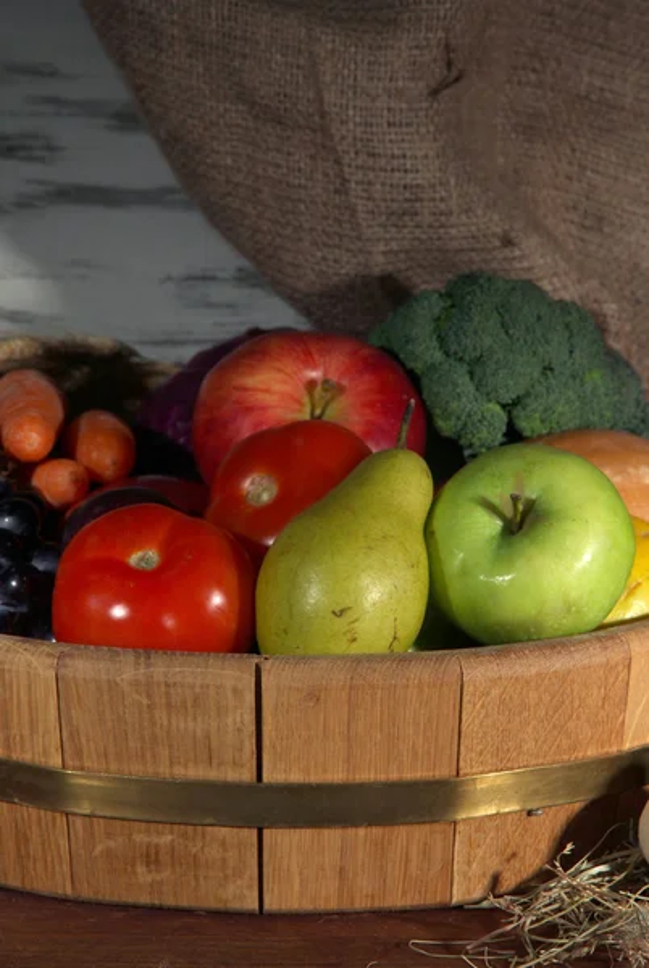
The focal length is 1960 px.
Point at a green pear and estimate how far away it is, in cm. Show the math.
Location: (351, 565)
Edge pixels: (291, 654), (422, 458)
Span in the image = sqrt((422 - 291)^2 + (654 - 458)^2) = 236 px
Actual span ≈ 8.0 cm
Depth = focal length * actual span / span in the image = 1960 * 8.0 / 236 = 66.4 cm
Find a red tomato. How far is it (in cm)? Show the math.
Location: (154, 584)
Edge pixels: (57, 576), (254, 592)
Span in the image = sqrt((254 - 57)^2 + (592 - 576)^2) = 198 px
Actual span ≈ 6.9 cm
Depth = focal length * actual span / span in the image = 1960 * 6.9 / 198 = 68.3 cm
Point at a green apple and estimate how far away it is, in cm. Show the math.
Location: (528, 546)
Edge pixels: (431, 571), (630, 517)
Span in the image = sqrt((630 - 431)^2 + (571 - 517)^2) = 206 px
Actual span ≈ 7.2 cm
Depth = focal length * actual span / span in the image = 1960 * 7.2 / 206 = 68.5 cm
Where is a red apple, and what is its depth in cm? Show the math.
Location: (304, 392)
Edge pixels: (196, 402), (412, 386)
Span in the image = sqrt((412 - 196)^2 + (402 - 386)^2) = 217 px
Actual span ≈ 9.2 cm
Depth = focal length * actual span / span in the image = 1960 * 9.2 / 217 = 83.1 cm
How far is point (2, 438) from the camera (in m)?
0.844
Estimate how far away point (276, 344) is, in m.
0.835
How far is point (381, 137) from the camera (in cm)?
90.0
